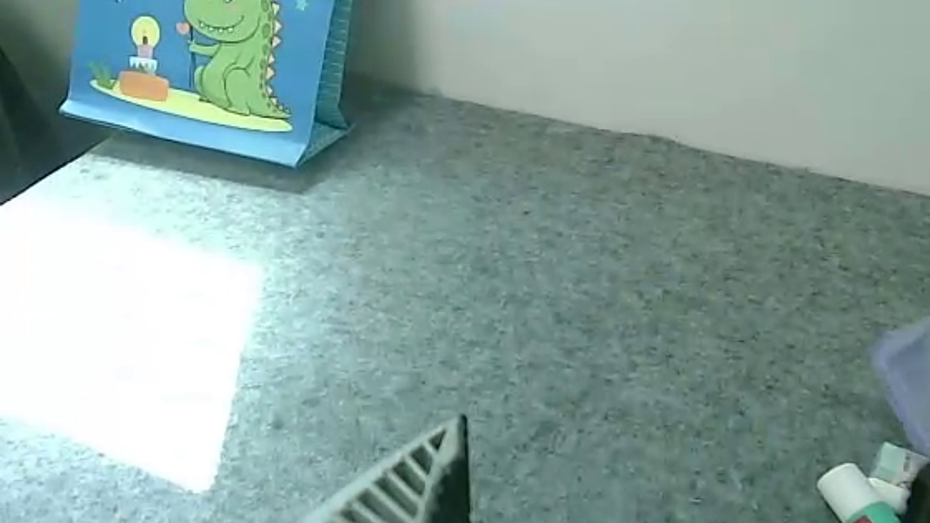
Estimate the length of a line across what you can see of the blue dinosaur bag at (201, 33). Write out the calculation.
True size ≈ 19.4 cm
Edges: (77, 26), (347, 42)
Size in the image = √((347 - 77)² + (42 - 26)²) = 270 px
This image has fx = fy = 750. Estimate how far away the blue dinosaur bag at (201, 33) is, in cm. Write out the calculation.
Distance = focal length · true size / size in the image = 750 · 19.4 / 270 = 53.9 cm
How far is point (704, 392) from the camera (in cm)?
38.2
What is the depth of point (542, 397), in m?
0.377
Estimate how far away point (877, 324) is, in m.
0.421
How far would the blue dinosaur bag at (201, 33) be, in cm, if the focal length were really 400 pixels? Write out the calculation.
Distance = focal length · true size / size in the image = 400 · 19.4 / 270 = 28.7 cm
